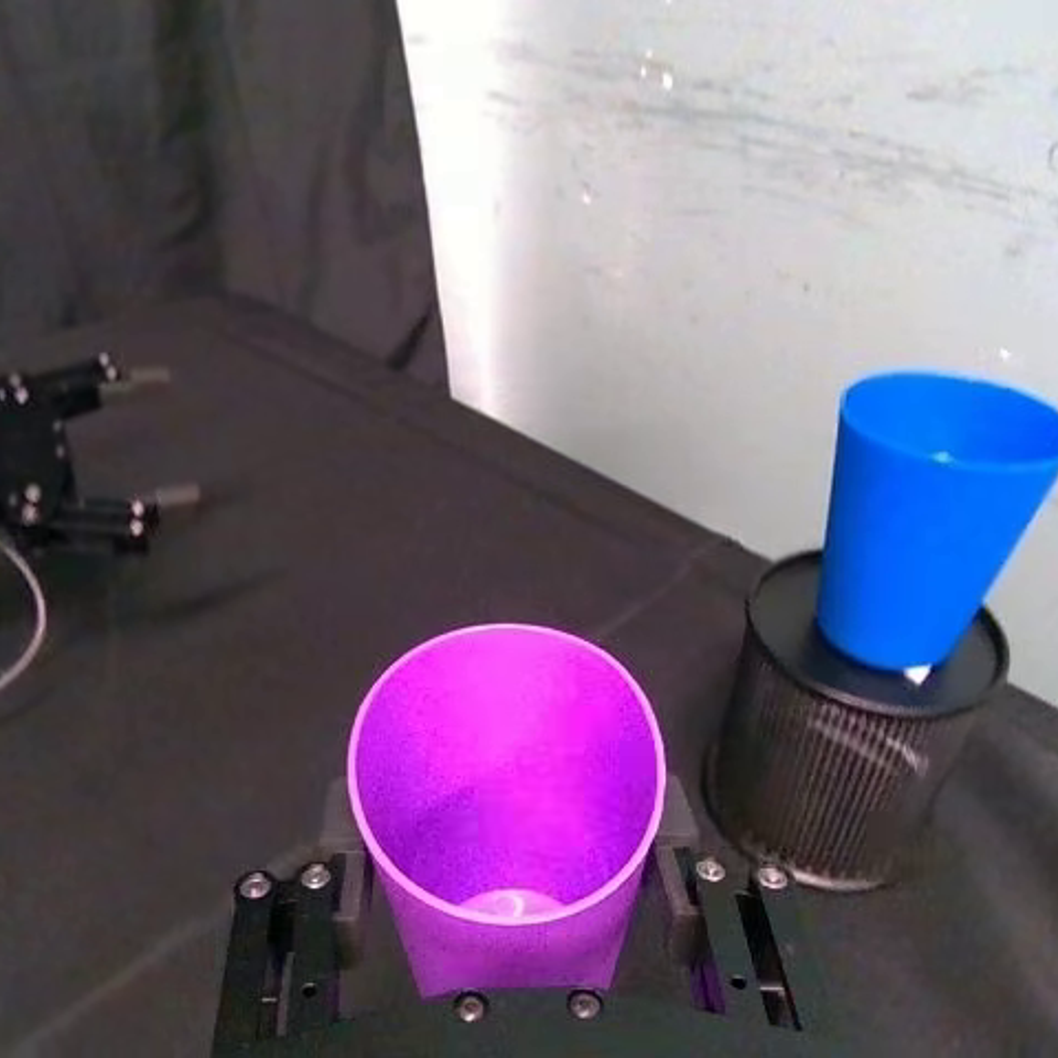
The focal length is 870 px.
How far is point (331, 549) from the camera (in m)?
0.507
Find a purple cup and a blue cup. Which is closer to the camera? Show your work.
Purple cup: at (503, 770), depth: about 17.5 cm
Blue cup: at (915, 430), depth: about 28.5 cm
Compare the depths: 17.5 < 28.5
Closer: purple cup
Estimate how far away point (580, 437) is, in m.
0.988
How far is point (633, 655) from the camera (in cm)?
42.7
